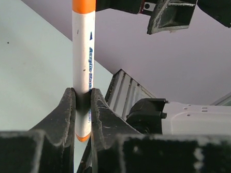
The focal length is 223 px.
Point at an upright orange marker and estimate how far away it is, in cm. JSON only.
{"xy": [83, 56], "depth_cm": 12.6}
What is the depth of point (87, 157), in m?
0.435
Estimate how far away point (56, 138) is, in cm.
7.1
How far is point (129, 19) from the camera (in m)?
0.661
